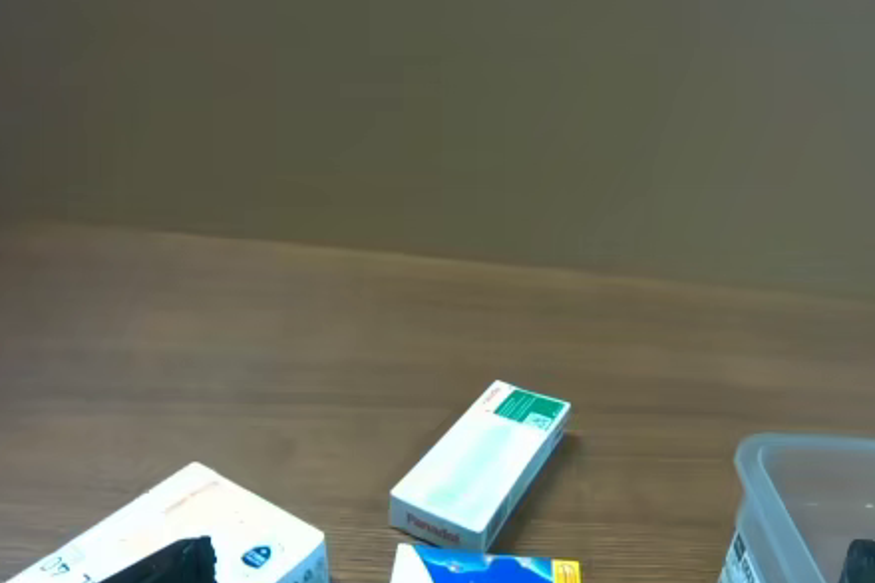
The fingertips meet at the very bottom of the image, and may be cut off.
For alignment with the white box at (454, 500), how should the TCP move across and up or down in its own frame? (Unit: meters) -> 0.037 meters left, 0.128 meters down.
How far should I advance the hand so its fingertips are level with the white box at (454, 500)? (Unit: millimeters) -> ~170 millimeters.
